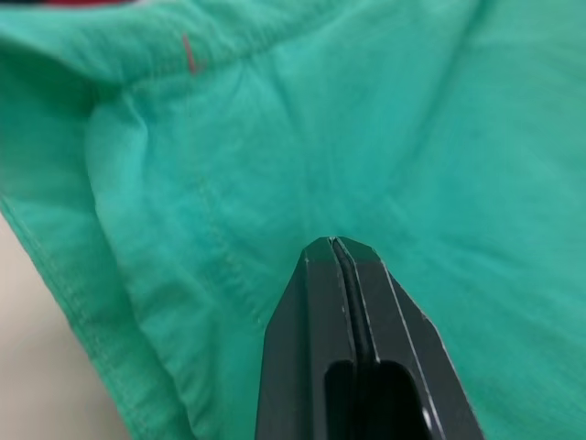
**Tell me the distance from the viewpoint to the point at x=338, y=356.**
about 2.2 in

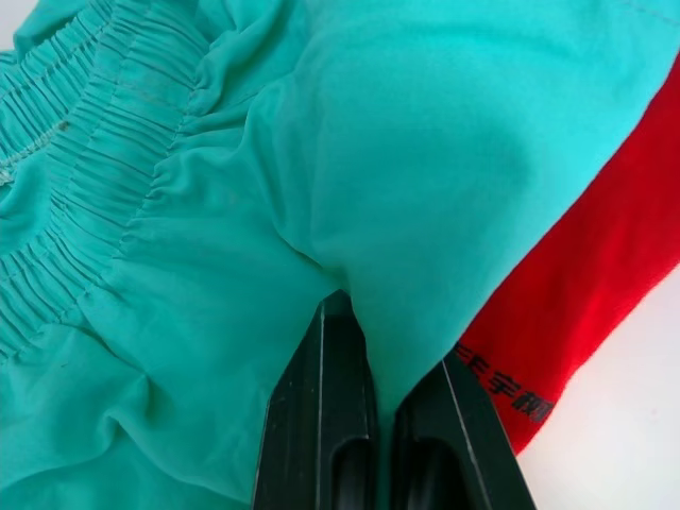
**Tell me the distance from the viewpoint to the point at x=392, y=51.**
about 2.7 in

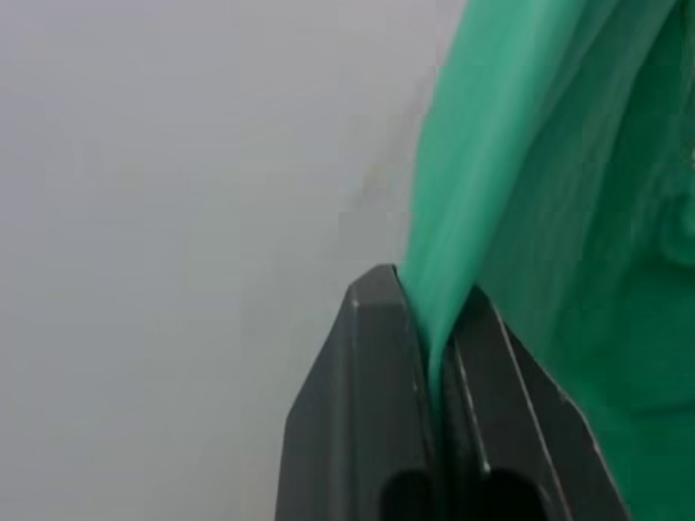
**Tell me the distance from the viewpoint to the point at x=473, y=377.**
about 2.6 in

